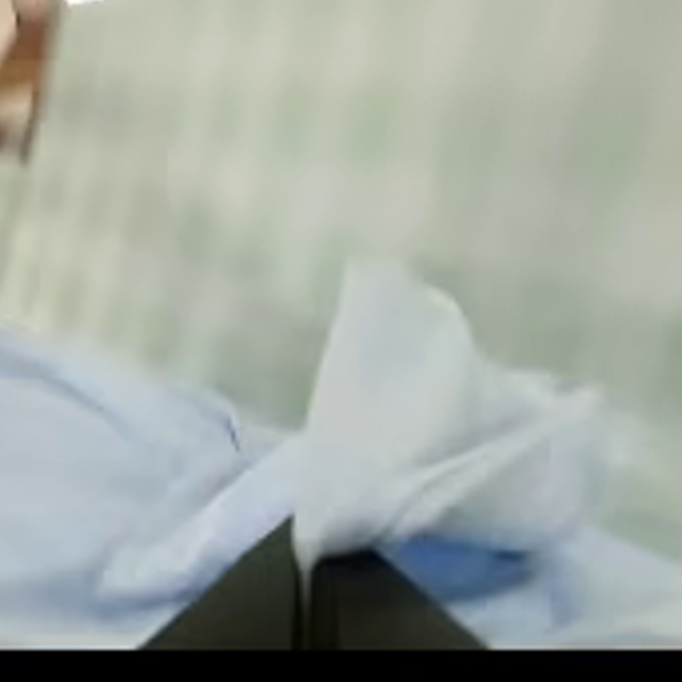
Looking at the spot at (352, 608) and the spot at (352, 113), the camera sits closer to the spot at (352, 608).
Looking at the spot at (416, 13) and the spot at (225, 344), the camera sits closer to the spot at (416, 13).
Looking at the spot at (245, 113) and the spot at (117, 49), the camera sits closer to the spot at (245, 113).
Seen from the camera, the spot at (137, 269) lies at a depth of 25.9 inches.
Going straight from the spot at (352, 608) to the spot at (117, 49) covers 26.2 inches.
